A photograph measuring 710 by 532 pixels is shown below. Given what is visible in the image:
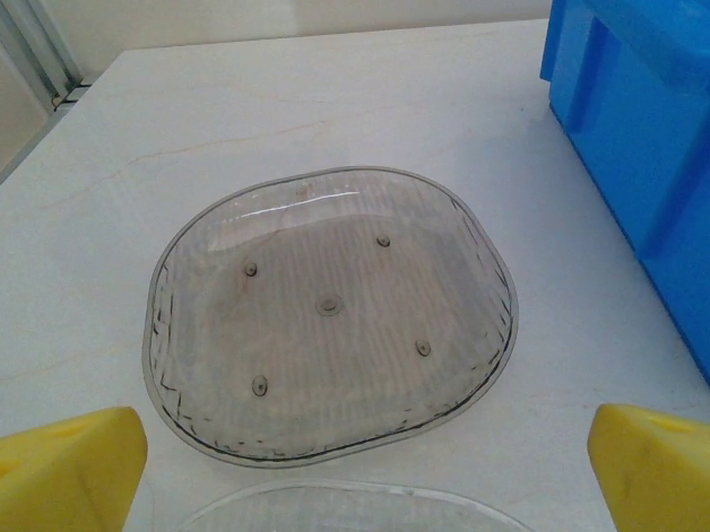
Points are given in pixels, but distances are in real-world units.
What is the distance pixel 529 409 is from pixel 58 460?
142 mm

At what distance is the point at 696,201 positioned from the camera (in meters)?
0.149

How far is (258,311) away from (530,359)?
0.381 feet

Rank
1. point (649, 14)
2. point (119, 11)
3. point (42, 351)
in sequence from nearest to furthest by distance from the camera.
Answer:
point (649, 14) → point (42, 351) → point (119, 11)

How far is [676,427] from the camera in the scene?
78 mm

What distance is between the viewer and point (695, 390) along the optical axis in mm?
157

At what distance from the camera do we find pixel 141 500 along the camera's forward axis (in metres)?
0.150

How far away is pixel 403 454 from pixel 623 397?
8.2cm

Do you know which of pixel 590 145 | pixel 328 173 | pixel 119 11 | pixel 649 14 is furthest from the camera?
pixel 119 11

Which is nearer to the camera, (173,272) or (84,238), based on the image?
(173,272)

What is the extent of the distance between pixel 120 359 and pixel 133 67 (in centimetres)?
31.8

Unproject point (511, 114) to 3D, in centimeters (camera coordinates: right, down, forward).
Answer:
(10.2, -9.9, 28.8)

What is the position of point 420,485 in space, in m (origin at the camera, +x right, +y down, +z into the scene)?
(0.021, 0.072, 0.146)

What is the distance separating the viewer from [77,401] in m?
0.178

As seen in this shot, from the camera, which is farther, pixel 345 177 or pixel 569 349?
pixel 345 177

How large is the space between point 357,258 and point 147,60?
0.327 metres

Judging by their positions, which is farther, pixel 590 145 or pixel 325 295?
pixel 590 145

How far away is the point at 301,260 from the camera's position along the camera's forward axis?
0.218m

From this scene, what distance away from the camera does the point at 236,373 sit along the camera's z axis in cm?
18.0

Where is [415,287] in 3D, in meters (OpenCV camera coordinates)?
(0.027, 0.010, 0.200)

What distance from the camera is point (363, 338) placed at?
18.5 centimetres

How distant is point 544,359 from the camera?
0.171 metres

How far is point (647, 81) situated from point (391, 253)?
0.408ft
